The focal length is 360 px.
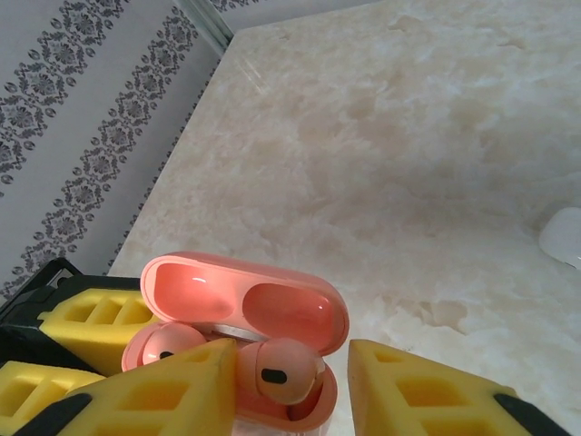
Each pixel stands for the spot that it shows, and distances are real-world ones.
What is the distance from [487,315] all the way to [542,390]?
6.2 cm

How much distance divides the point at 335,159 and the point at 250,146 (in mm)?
156

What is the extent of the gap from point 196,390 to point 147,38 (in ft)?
2.40

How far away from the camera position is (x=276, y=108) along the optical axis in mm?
555

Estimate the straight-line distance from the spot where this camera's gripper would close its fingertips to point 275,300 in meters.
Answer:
0.01

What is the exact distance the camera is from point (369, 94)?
0.47m

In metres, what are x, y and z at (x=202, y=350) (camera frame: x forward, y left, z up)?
(0.083, 0.020, -0.030)

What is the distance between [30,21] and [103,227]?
13.02 inches

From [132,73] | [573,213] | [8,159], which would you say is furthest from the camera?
[132,73]

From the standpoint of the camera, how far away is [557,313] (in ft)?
0.91

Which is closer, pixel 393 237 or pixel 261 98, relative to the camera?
pixel 393 237

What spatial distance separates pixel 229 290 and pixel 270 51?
620mm

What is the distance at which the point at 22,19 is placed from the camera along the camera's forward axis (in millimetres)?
505

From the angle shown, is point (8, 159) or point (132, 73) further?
point (132, 73)

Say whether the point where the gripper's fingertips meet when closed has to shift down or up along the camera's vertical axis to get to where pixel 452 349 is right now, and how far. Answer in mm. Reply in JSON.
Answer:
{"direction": "down", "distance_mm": 73}

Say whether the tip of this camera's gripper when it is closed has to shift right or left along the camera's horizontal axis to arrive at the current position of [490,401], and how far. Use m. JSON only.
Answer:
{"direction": "right", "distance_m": 0.034}

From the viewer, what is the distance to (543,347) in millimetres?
272

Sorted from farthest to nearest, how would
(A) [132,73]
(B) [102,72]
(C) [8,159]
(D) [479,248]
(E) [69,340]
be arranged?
(A) [132,73], (B) [102,72], (C) [8,159], (D) [479,248], (E) [69,340]

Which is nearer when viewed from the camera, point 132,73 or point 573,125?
point 573,125

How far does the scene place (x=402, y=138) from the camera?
1.363ft

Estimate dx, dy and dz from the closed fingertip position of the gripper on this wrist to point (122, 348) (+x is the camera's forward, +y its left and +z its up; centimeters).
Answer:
(2.2, 5.6, -0.6)

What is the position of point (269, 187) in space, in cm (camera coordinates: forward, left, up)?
(49.1, 2.9, 4.7)

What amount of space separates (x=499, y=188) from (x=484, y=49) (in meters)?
0.18

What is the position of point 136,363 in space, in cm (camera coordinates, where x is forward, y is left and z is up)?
(9.5, 4.1, -3.8)

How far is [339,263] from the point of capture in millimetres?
390

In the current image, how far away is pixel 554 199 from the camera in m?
0.31

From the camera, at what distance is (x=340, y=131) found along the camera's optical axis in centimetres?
46.8
